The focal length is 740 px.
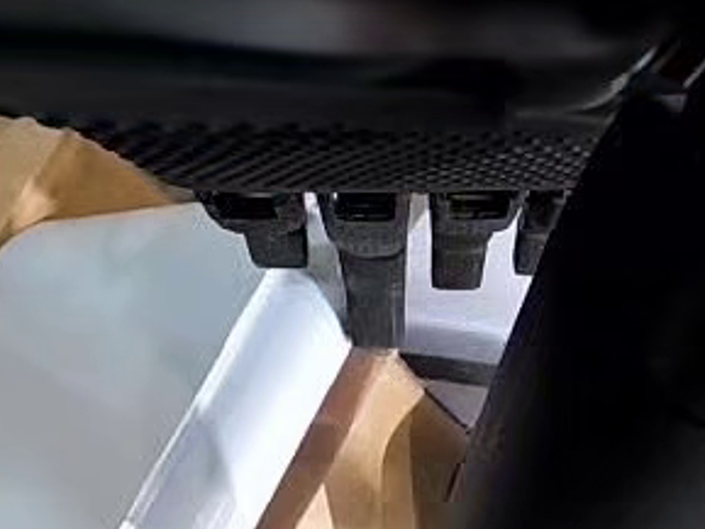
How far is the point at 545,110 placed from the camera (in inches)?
2.39

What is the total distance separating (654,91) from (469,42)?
16 millimetres

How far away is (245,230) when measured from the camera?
15.4 centimetres

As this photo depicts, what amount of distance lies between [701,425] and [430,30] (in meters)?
0.036

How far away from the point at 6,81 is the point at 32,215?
0.440 m

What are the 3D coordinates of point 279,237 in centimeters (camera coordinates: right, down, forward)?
(-1.5, -0.5, 16.4)

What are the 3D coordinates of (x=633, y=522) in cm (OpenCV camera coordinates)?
(2.4, 2.2, 5.9)

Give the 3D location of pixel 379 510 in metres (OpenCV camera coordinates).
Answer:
(0.014, 0.128, 0.374)

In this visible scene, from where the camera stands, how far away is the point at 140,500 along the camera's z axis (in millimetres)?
238

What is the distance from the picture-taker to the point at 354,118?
65 mm

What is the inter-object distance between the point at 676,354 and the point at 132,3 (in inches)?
1.89

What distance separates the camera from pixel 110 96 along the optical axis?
0.219 ft

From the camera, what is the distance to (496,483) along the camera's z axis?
7.1 centimetres

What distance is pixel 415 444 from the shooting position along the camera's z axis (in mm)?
379

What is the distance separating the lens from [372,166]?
84 millimetres

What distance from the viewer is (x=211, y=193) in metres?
0.111
